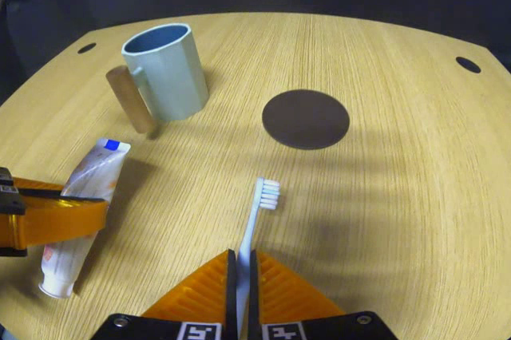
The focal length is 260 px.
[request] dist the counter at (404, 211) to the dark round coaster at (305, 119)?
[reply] 14.0 centimeters
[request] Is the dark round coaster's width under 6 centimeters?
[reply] no
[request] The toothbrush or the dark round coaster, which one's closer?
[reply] the toothbrush
